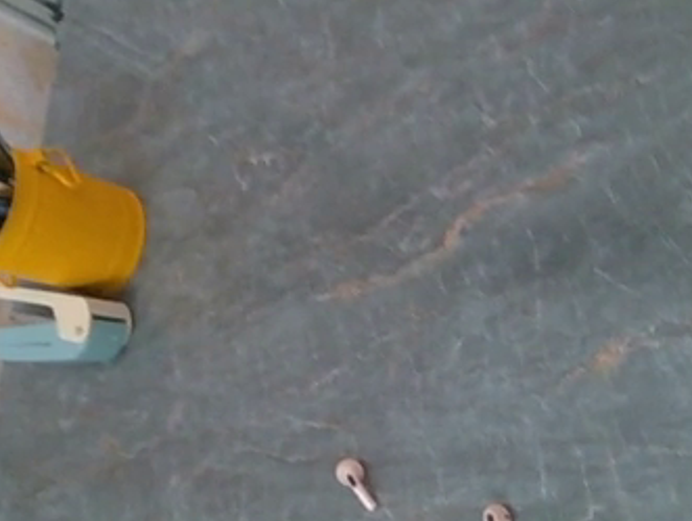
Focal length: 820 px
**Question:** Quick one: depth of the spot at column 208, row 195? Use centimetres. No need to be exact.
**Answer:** 60cm

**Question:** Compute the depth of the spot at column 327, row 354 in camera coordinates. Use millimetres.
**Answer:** 501mm

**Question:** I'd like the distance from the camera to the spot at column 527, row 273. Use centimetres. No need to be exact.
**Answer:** 44cm

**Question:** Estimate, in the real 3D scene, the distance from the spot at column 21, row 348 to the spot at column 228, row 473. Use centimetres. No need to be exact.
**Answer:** 23cm

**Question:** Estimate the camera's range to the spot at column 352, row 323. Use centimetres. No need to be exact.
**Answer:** 50cm

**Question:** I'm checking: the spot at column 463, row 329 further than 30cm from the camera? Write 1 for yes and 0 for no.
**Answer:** 1

